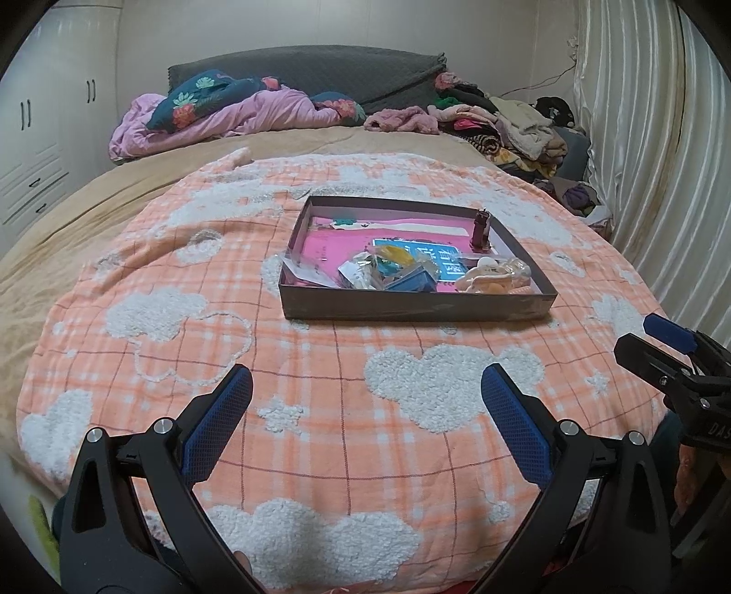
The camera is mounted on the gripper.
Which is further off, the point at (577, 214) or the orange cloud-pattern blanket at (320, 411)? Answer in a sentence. Between the point at (577, 214) and the orange cloud-pattern blanket at (320, 411), the object deeper in the scene is the point at (577, 214).
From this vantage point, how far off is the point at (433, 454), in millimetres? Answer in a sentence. Seen from the camera, the point at (433, 454) lies at a depth of 180mm.
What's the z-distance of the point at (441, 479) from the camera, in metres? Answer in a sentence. The range from the camera to the point at (441, 479) is 0.166m.
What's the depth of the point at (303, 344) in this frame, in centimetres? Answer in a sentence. Along the camera's viewing axis, the point at (303, 344) is 24.5cm out.
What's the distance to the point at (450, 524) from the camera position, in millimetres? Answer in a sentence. In this image, the depth of the point at (450, 524) is roughly 143mm.
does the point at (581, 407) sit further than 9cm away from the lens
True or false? true
